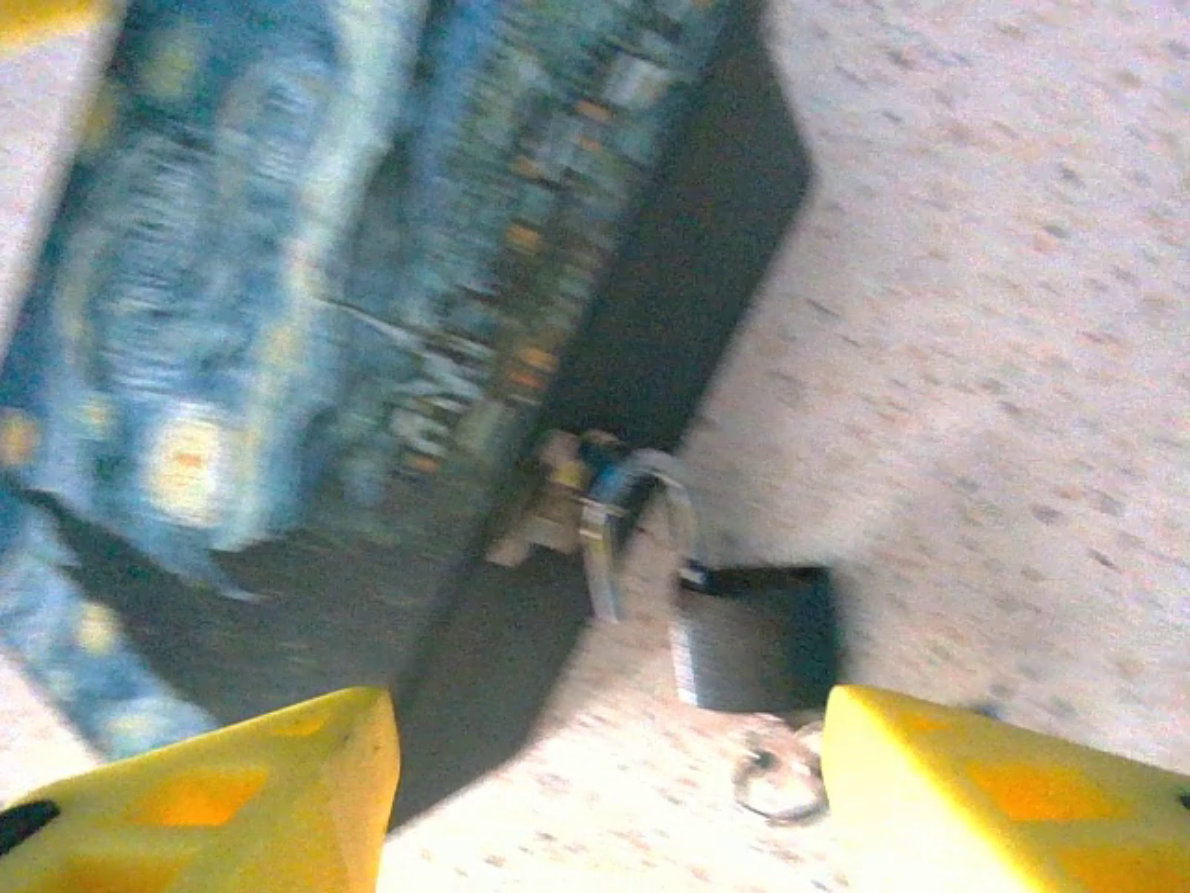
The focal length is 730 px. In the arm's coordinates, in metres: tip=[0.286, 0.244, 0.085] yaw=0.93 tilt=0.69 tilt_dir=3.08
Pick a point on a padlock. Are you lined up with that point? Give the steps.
Padlock: at (753, 637)
Going straight down, the gripper lands at: (726, 653)
Offset right in the picture ≈ 0.006 m
Offset up in the picture ≈ 0.004 m
Picture right, in the arm's axes = (cos(yaw), sin(yaw)) = (cos(0.93), sin(0.93)) = (0.598, 0.802)
Picture up, in the arm's axes = (-sin(yaw), cos(yaw)) = (-0.802, 0.598)
Move = offset right × picture right + offset up × picture up = 0.006 × (0.598, 0.802) + 0.004 × (-0.802, 0.598) = (0.000, 0.007) m
New position = tip + move = (0.286, 0.244) + (0.000, 0.007) = (0.286, 0.251) m
Distance to move = √(0.000² + 0.007²) = 0.007 m
Lined up (within 0.02 m)? 0.007 < 0.02, so yes
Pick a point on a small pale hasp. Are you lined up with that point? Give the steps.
Small pale hasp: at (549, 512)
Going straight down, the gripper lands at: (726, 653)
Offset right in the picture ≈ -0.020 m
Offset up in the picture ≈ 0.028 m
Picture right, in the arm's axes = (cos(yaw), sin(yaw)) = (cos(0.93), sin(0.93)) = (0.598, 0.802)
Picture up, in the arm's axes = (-sin(yaw), cos(yaw)) = (-0.802, 0.598)
Move = offset right × picture right + offset up × picture up = -0.020 × (0.598, 0.802) + 0.028 × (-0.802, 0.598) = (-0.034, 0.001) m
New position = tip + move = (0.286, 0.244) + (-0.034, 0.001) = (0.252, 0.245) m
Distance to move = √((-0.034)² + 0.001²) = 0.034 m
Lined up (within 0.02 m)? 0.034 ≥ 0.02, so no
